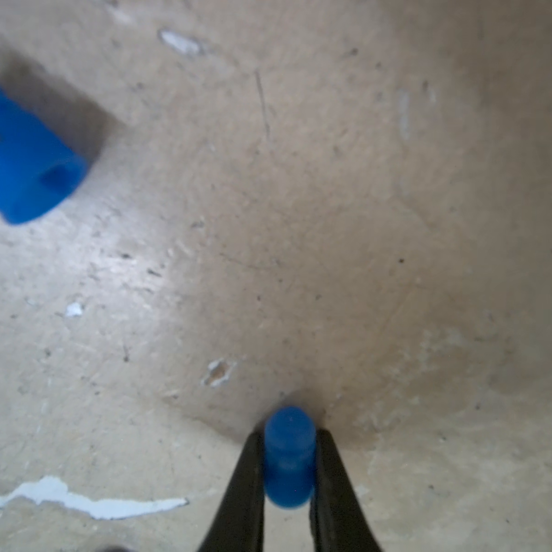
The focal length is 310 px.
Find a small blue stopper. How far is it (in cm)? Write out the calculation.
Location: (289, 459)
Endpoints: (264, 457), (314, 457)
Apparent size = 314 − 264 = 50 px
Physical size ≈ 1.3 cm
Depth = focal length × physical size ÷ apparent size = 310 × 1.3 ÷ 50 = 8.1 cm
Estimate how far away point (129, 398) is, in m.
0.086
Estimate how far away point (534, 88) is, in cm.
6.3
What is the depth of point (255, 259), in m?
0.073
